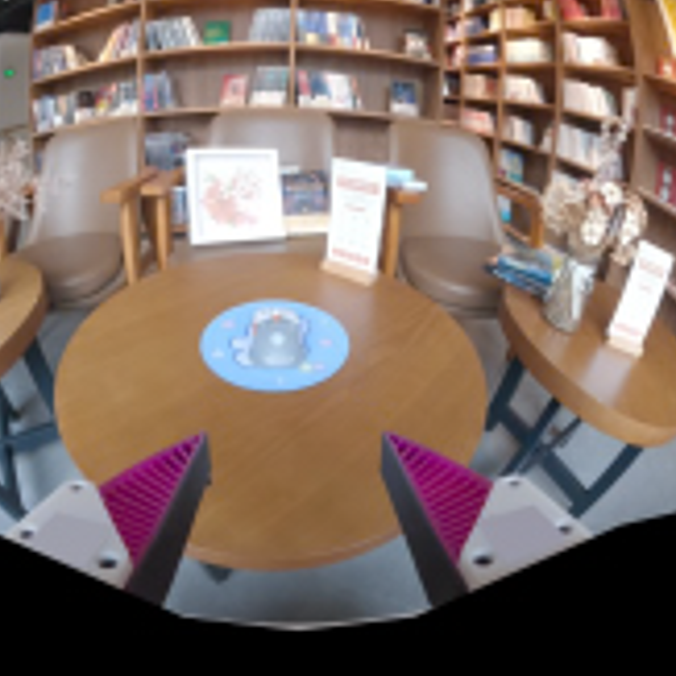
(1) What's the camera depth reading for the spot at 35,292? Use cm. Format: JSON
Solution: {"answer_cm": 50.2}
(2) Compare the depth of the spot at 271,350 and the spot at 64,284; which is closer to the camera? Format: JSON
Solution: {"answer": "spot at 271,350"}
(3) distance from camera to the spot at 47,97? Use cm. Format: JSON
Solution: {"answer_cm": 129.5}
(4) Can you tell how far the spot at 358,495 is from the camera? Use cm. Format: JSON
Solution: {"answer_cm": 32.2}
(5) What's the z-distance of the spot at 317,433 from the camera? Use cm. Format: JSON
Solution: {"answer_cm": 37.9}
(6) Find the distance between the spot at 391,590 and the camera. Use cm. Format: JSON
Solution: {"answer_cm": 65.7}
